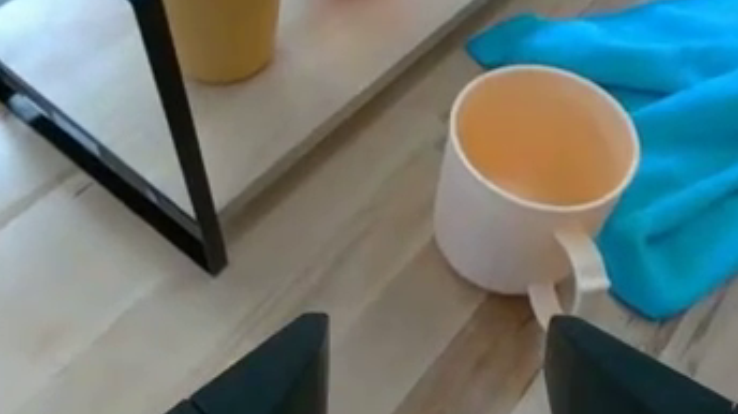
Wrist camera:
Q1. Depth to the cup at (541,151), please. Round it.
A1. ~37 centimetres

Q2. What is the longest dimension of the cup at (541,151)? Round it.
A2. ~11 centimetres

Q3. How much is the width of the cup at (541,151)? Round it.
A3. ~8 centimetres

